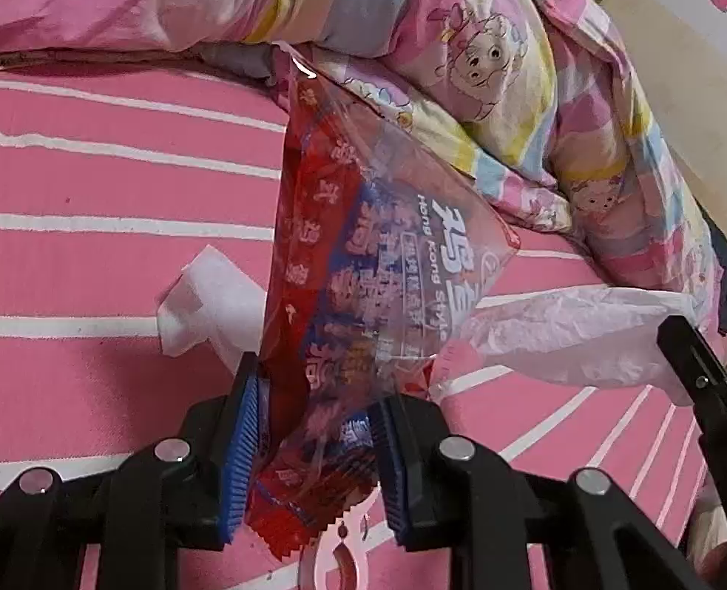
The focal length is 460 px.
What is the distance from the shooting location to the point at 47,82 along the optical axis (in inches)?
9.72

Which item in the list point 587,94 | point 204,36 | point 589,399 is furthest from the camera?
point 587,94

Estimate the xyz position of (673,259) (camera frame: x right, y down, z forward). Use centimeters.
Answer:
(58.2, -5.0, 70.6)

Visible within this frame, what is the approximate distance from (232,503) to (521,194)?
0.58m

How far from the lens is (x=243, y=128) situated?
36.0cm

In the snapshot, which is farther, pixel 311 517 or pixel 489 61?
pixel 489 61

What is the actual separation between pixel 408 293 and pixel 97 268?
0.18 metres

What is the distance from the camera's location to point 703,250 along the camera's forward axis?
853 mm

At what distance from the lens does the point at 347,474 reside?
0.355 feet

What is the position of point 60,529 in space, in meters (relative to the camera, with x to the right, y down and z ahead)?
(-0.048, 0.041, 0.056)

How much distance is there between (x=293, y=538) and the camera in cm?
11.9

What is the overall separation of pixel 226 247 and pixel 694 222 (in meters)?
1.05

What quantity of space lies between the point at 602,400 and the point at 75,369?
526 millimetres

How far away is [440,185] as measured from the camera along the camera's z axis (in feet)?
0.34

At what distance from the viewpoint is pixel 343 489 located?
11.0 cm

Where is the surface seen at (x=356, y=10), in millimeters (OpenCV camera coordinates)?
(-1, -247, 344)

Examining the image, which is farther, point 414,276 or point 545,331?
point 545,331

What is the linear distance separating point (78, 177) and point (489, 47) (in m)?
0.39

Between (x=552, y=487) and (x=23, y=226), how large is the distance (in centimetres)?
24.5

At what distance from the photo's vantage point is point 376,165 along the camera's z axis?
9.2 cm

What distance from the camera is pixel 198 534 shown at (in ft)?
0.21

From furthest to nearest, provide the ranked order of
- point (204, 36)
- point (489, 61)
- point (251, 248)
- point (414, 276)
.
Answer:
point (489, 61) → point (204, 36) → point (251, 248) → point (414, 276)
